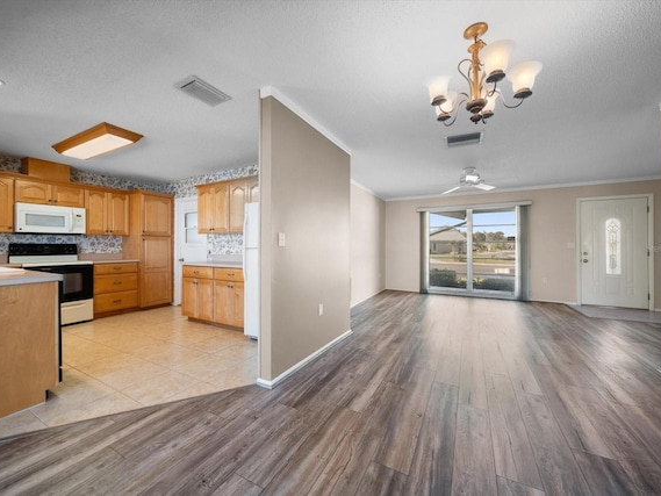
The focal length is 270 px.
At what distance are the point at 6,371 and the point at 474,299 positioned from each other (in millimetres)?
7157

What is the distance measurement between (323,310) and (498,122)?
278 cm

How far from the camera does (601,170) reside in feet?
16.1

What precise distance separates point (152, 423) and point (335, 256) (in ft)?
7.54

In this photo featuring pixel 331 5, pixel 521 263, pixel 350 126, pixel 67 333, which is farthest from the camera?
pixel 521 263

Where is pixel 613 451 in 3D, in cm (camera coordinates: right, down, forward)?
(165, 119, 167)

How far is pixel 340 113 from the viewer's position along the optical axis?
2.73m

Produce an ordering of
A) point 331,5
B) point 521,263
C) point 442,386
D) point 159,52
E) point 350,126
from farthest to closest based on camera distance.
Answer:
1. point 521,263
2. point 350,126
3. point 442,386
4. point 159,52
5. point 331,5

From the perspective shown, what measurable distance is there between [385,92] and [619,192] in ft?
20.1

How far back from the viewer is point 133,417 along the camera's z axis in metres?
1.87

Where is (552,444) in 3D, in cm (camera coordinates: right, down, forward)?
(134, 119, 172)

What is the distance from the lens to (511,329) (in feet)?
13.5

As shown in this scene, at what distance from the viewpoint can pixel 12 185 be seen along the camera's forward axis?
3622 mm

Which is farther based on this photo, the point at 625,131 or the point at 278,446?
the point at 625,131

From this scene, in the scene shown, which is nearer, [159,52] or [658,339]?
[159,52]

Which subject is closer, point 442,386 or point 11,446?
point 11,446

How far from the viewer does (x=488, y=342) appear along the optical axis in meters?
3.54

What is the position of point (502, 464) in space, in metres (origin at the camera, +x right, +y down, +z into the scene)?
(0.94, 1.19, 1.55)

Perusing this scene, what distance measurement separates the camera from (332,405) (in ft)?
6.78

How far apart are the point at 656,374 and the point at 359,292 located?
13.1ft

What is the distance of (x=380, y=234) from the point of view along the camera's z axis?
718cm

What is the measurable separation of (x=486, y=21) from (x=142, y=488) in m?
3.12

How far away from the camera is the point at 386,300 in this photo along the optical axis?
243 inches
